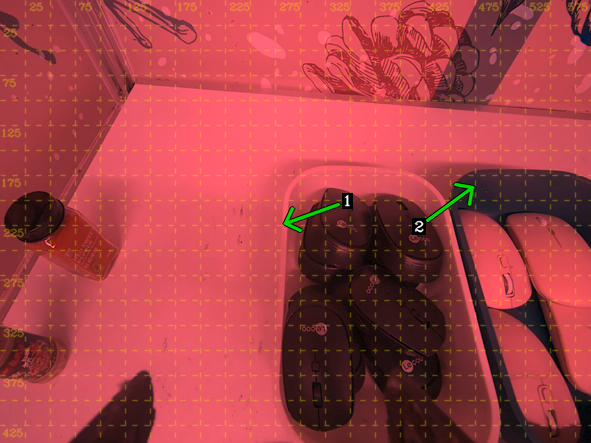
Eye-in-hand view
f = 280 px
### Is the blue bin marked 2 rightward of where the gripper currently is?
Yes.

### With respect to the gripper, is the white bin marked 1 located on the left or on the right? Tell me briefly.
For the white bin marked 1, it's right.

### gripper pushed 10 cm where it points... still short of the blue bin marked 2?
Yes.

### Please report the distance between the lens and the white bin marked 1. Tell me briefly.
About 27.1 cm.

